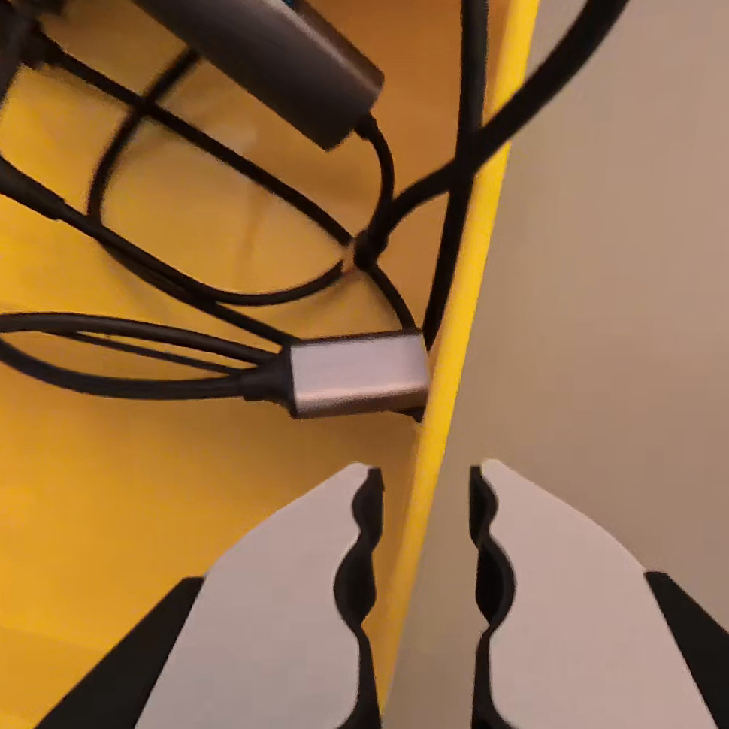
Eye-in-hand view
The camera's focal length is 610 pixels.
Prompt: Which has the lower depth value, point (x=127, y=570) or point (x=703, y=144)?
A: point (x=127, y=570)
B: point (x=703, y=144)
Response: B

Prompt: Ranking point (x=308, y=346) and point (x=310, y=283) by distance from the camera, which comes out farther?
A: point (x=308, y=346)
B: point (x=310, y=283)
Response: B

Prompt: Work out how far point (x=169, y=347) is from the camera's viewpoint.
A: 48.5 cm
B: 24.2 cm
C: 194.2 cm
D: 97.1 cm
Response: B

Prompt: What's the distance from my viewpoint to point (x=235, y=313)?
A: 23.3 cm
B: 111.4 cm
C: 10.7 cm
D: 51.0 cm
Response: A

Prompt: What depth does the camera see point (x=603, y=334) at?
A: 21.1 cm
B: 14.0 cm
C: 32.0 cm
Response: A

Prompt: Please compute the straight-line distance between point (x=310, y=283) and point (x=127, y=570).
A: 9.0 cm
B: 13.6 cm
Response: B

